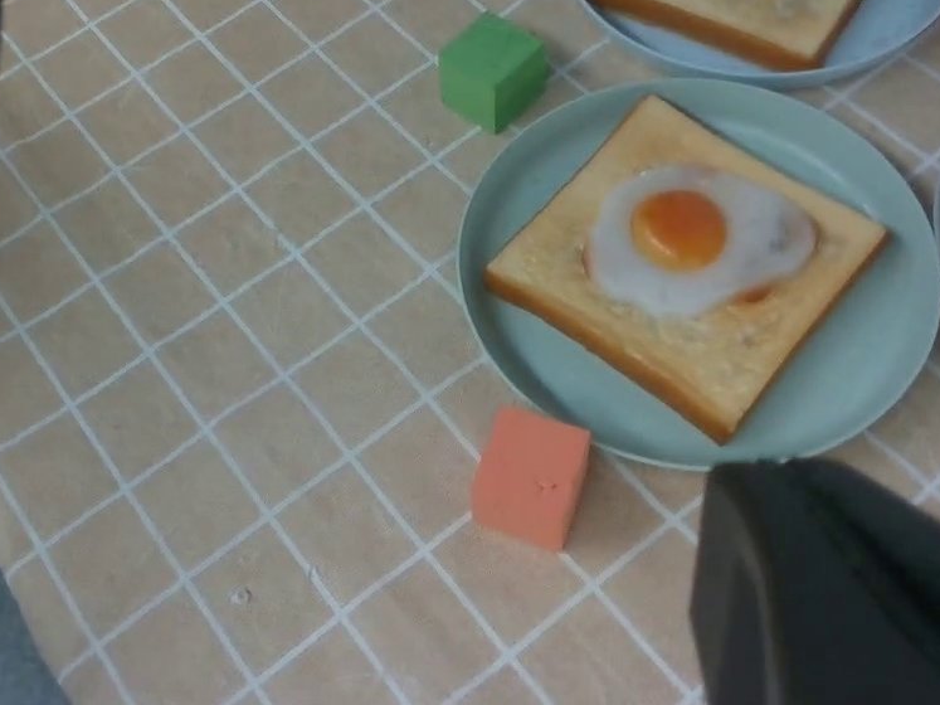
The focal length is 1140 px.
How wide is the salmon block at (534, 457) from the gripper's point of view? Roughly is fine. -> 4 cm
